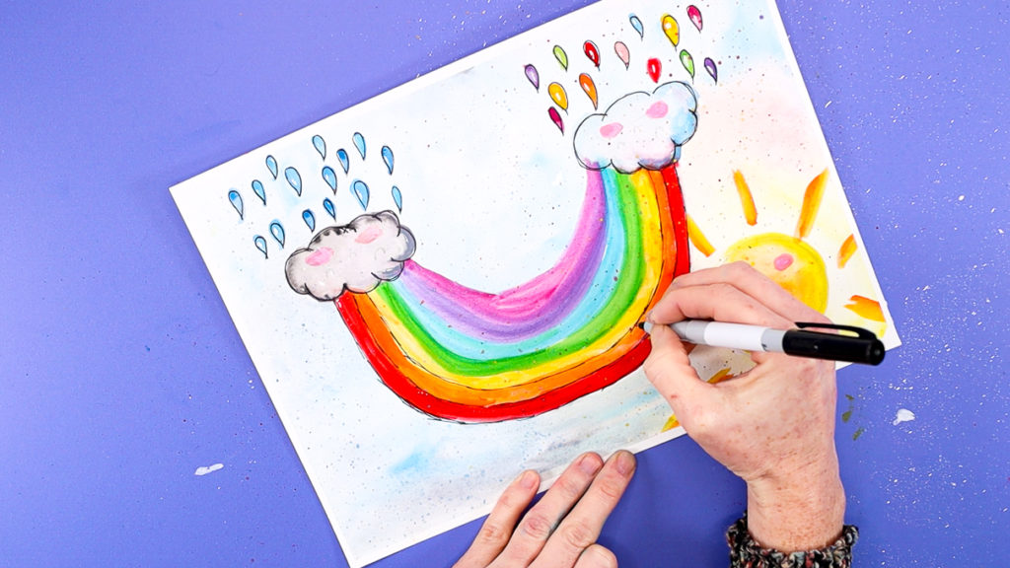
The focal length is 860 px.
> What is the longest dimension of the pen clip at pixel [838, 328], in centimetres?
4.2cm.
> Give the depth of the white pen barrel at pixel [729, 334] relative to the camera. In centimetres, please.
49.9cm.
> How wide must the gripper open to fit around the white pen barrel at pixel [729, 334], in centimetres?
1.4cm.
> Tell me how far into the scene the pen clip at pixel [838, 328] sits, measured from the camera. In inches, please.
18.6in.
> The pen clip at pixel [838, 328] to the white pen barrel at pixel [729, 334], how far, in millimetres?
60mm.
